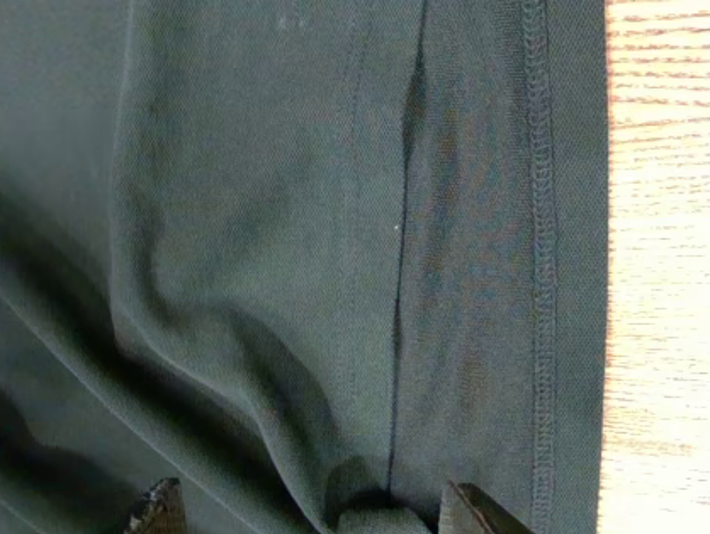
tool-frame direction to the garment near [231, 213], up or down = up
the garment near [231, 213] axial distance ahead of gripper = 11.0 cm
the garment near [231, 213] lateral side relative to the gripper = left
